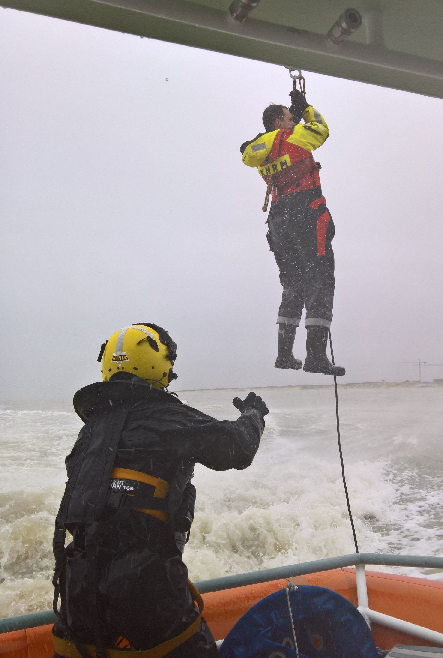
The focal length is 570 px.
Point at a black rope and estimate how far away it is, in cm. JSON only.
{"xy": [339, 444], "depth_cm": 376.6}
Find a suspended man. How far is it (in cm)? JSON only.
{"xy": [297, 226], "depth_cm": 383.0}
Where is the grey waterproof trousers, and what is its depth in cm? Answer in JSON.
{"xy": [303, 257], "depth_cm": 379.6}
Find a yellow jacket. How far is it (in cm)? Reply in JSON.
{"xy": [289, 153], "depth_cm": 376.8}
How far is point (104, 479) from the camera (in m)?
2.656
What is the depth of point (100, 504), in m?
2.605
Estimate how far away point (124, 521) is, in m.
2.607
